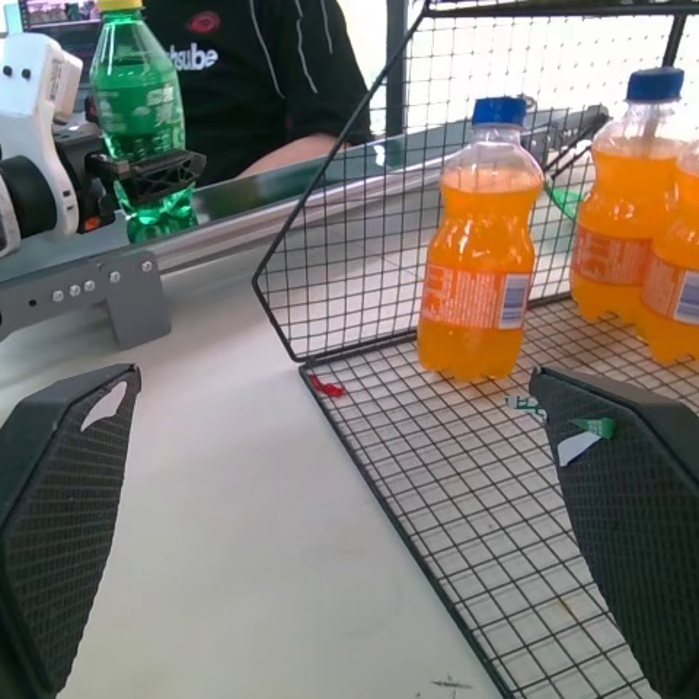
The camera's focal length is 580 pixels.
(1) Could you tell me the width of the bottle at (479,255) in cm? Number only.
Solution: 5.1
